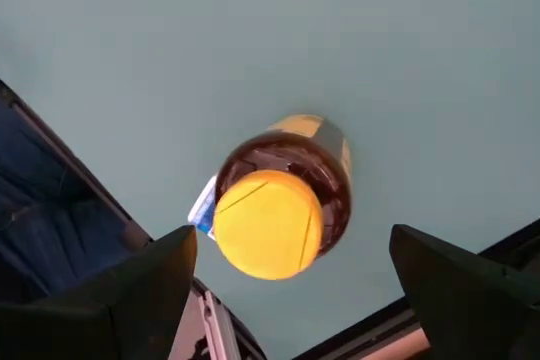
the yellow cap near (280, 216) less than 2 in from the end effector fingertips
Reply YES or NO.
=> YES
